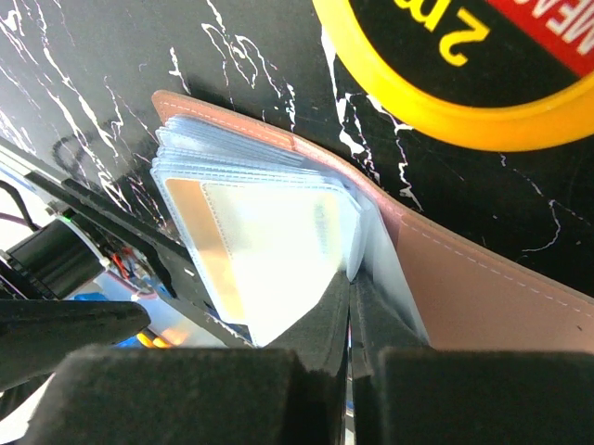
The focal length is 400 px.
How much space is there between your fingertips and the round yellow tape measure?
106 mm
